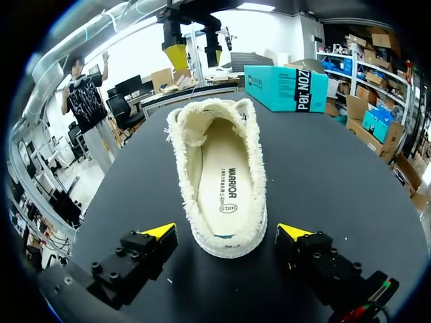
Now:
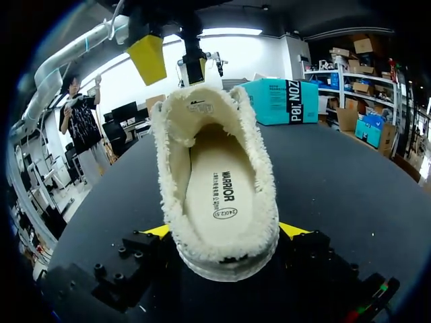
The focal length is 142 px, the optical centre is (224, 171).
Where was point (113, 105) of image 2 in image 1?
[117, 80]
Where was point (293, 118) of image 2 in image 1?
[300, 107]
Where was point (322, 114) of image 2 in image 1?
[332, 98]
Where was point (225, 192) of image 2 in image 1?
[230, 189]
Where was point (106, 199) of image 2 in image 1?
[123, 186]
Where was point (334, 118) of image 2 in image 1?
[343, 102]
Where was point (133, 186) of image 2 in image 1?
[149, 174]
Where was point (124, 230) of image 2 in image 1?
[147, 217]
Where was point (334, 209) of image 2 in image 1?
[318, 210]
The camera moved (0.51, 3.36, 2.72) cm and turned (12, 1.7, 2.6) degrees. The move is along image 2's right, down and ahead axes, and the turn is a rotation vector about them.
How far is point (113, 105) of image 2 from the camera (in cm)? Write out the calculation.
Match in image 1: (117, 80)
Lens distortion: too large to triangulate
Depth ≈ 241.6 cm
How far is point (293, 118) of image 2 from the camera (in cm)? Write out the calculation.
Match in image 1: (300, 107)
Lens distortion: too large to triangulate
Depth ≈ 39.8 cm
